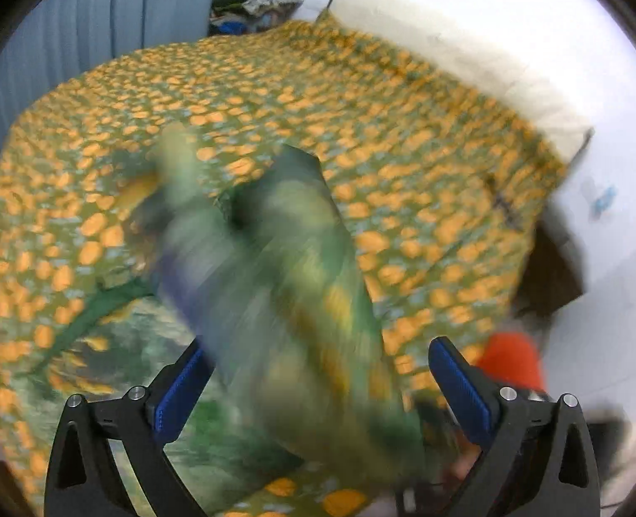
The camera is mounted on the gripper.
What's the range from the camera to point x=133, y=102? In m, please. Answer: 0.513
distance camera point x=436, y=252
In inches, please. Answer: 17.9
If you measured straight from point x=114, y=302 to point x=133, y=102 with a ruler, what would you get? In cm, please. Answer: 66.3
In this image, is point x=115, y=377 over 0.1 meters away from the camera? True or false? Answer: true
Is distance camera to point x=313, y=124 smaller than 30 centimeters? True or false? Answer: false
